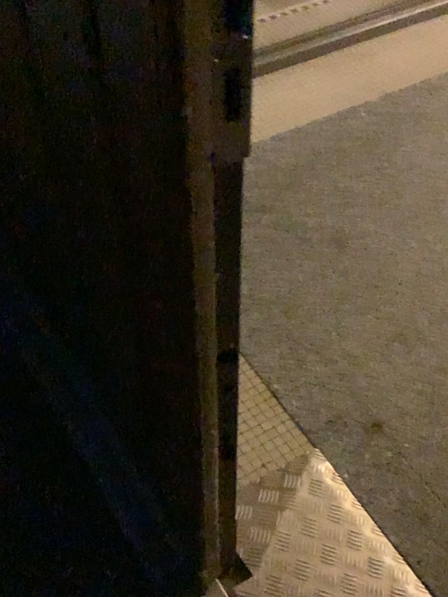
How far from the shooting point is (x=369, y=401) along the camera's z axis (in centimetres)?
168

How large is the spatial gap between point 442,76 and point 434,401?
125cm

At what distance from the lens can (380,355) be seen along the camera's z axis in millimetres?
1761

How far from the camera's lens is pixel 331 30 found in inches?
107

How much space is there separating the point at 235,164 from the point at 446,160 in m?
1.62

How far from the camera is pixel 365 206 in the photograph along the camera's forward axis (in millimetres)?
2092

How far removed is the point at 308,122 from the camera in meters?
2.33

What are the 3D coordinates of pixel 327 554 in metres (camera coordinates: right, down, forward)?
(0.18, 0.46, 1.43)

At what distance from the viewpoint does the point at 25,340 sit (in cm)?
172

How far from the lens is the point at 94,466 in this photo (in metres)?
1.51

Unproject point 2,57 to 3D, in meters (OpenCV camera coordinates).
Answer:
(-0.29, -0.32, 1.10)

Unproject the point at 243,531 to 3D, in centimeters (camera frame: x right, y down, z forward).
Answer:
(4, 42, 145)

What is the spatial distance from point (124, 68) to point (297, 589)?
0.98 meters

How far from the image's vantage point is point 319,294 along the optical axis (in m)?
1.89

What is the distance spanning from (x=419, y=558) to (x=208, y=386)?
71 centimetres

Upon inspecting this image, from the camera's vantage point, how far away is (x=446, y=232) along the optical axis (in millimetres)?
2026
